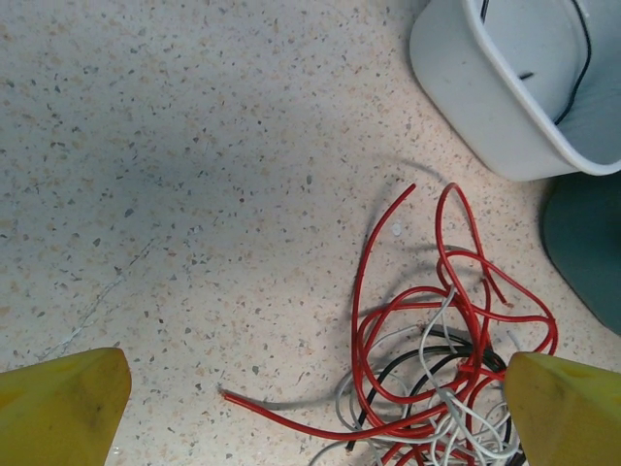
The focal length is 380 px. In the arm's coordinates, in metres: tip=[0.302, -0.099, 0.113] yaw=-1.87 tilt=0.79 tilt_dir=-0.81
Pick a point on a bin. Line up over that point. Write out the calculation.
Bin: at (475, 116)
Spot straight below the gripper: (226, 339)
Offset right in the picture ≈ 0.144 m
Offset up in the picture ≈ 0.132 m
Picture right, in the arm's axes = (cos(yaw), sin(yaw)) = (cos(-1.87), sin(-1.87)) = (-0.295, -0.956)
Picture up, in the arm's axes = (-sin(yaw), cos(yaw)) = (0.956, -0.295)
Move = offset right · picture right + offset up · picture up = 0.144 · (-0.295, -0.956) + 0.132 · (0.956, -0.295) = (0.084, -0.177) m
Target = tip + move = (0.302, -0.099) + (0.084, -0.177) = (0.386, -0.276) m
Length of the move = √(0.084² + (-0.177)²) = 0.196 m
Already lined up (within 0.02 m)? 0.196 ≥ 0.02, so no
